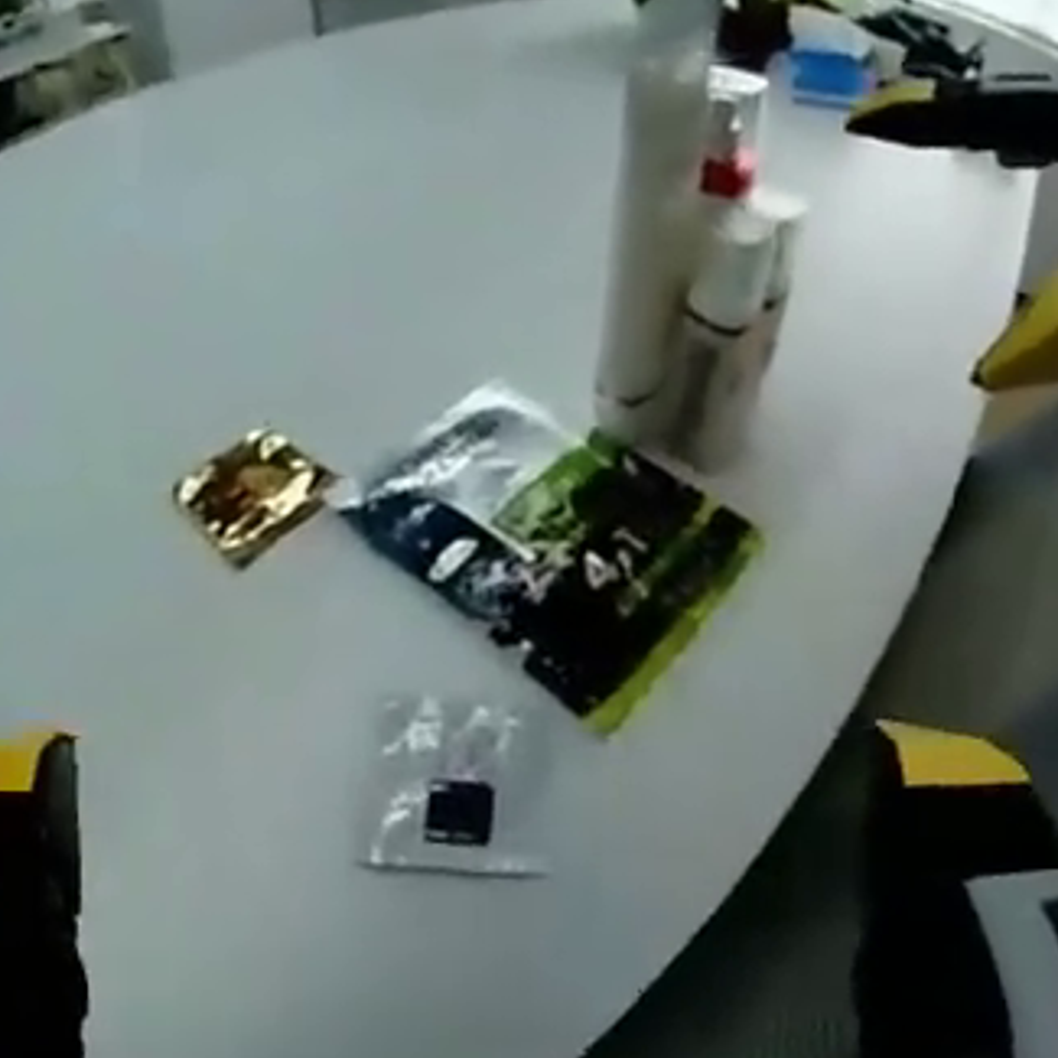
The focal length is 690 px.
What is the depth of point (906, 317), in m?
0.396
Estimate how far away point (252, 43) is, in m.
2.466
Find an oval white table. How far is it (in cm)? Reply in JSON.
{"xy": [89, 265], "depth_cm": 49.6}
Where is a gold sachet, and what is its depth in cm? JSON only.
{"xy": [249, 493], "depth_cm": 31.4}
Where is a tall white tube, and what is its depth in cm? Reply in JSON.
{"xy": [652, 216], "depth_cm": 23.3}
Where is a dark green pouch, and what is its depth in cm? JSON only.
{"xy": [551, 564], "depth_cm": 27.3}
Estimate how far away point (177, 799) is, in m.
0.210
